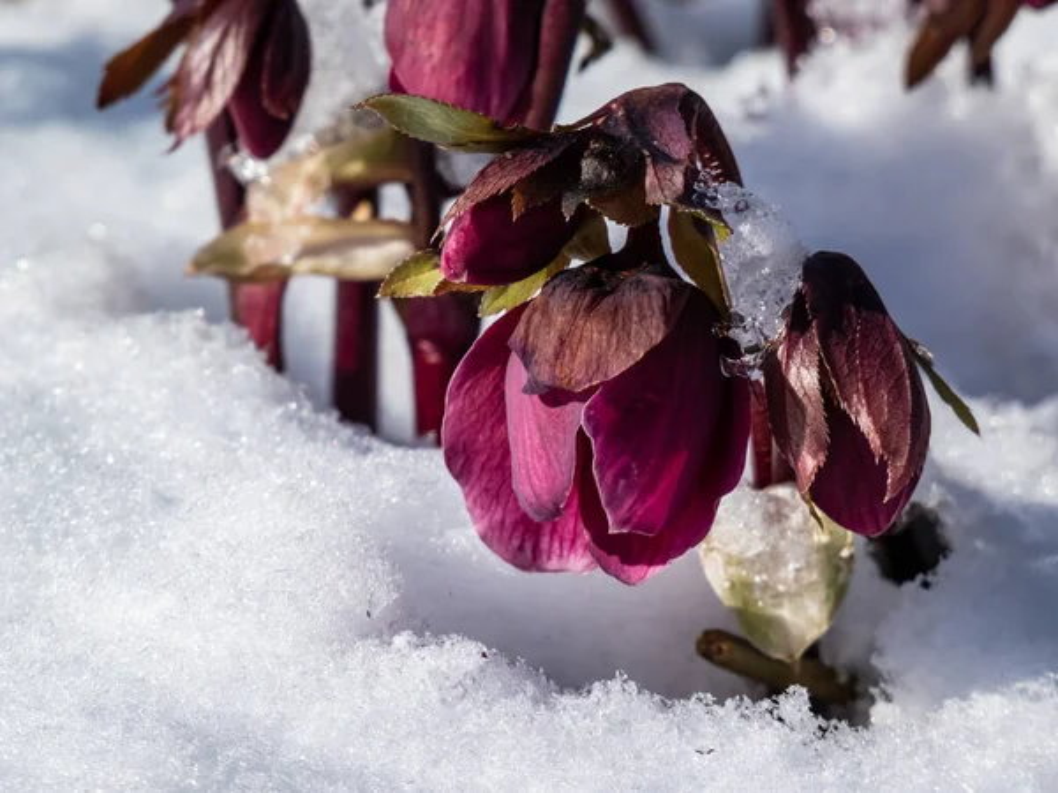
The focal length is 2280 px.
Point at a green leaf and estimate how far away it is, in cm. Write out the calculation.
Pixel: (304, 249)
Edge pixels: (193, 258), (409, 244)
Size in pixels = √((409 - 193)² + (258 - 244)²) = 216 px
Physical size ≈ 4.5 cm
Distance from the camera = focal length · physical size / size in pixels = 2280 · 4.5 / 216 = 47.5 cm
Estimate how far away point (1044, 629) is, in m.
0.405
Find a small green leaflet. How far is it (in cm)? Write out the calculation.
Pixel: (447, 124)
Edge pixels: (360, 103), (540, 136)
Size in pixels = √((540 - 360)² + (136 - 103)²) = 183 px
Physical size ≈ 2.8 cm
Distance from the camera = focal length · physical size / size in pixels = 2280 · 2.8 / 183 = 34.9 cm
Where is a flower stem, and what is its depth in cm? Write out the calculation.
Pixel: (432, 316)
Edge pixels: (425, 143), (436, 436)
Size in pixels = √((436 - 425)² + (436 - 143)²) = 293 px
Physical size ≈ 6.0 cm
Distance from the camera = focal length · physical size / size in pixels = 2280 · 6.0 / 293 = 46.7 cm
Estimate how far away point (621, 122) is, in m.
0.352
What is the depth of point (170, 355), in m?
0.464
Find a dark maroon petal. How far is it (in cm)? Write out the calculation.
Pixel: (494, 464)
Edge pixels: (466, 358), (540, 570)
Size in pixels = √((540 - 466)² + (570 - 358)²) = 225 px
Physical size ≈ 3.5 cm
Distance from the camera = focal length · physical size / size in pixels = 2280 · 3.5 / 225 = 35.5 cm
